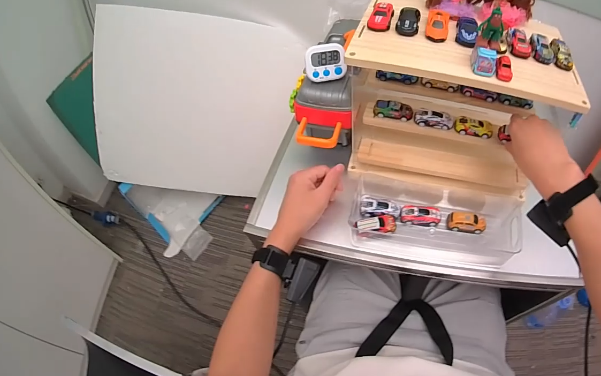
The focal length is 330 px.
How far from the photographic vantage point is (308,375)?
1.544ft

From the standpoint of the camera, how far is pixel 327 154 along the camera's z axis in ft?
1.93

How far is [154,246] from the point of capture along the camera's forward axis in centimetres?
129.0

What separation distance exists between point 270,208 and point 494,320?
465 millimetres

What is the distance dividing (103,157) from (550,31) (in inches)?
56.73

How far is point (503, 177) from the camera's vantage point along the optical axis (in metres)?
0.47

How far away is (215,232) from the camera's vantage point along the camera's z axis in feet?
4.23

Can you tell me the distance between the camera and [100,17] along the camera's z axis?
86.8 centimetres

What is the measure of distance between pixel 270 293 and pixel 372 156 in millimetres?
271

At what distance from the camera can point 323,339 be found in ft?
1.67

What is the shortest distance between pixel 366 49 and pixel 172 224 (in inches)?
45.57

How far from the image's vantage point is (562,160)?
28.9 centimetres

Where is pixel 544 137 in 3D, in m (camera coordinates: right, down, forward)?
(0.292, -0.058, 0.315)

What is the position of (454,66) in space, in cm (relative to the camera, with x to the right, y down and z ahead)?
(17.8, -14.5, 34.0)

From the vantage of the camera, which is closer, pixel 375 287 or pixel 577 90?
pixel 577 90

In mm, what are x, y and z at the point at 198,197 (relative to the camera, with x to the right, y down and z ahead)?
(-439, 45, 1365)

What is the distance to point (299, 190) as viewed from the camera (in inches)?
19.26

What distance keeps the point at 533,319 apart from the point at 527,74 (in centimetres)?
95.5

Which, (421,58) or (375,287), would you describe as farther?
(375,287)

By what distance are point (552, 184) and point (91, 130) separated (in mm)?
1394
